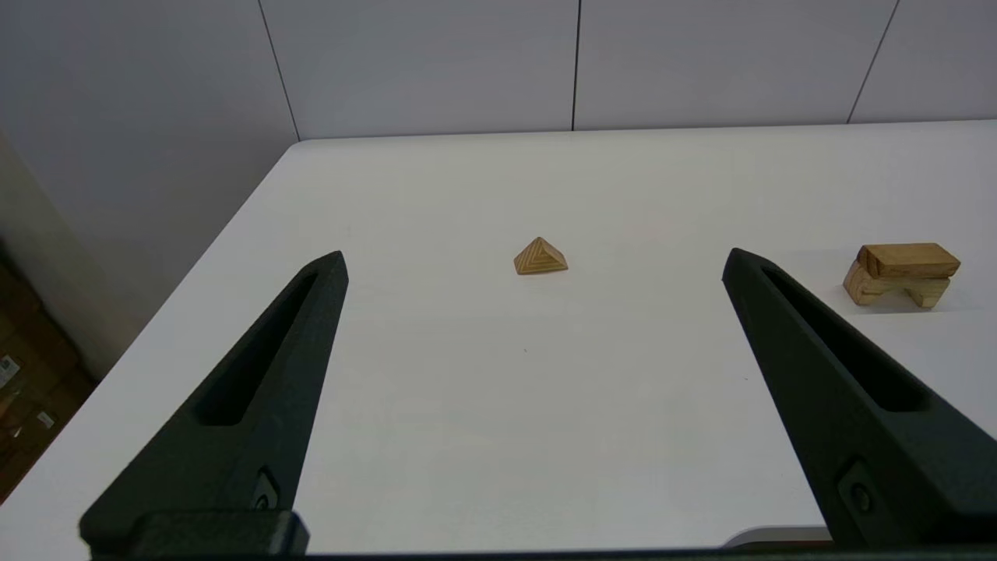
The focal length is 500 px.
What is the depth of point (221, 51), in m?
0.650
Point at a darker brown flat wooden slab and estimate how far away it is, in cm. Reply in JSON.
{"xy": [909, 260], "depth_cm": 39.2}
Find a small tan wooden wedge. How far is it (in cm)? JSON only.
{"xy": [540, 256], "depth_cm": 46.3}
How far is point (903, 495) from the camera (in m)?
0.069
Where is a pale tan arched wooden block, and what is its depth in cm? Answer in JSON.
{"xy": [885, 284], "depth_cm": 40.2}
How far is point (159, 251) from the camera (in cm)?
86.4
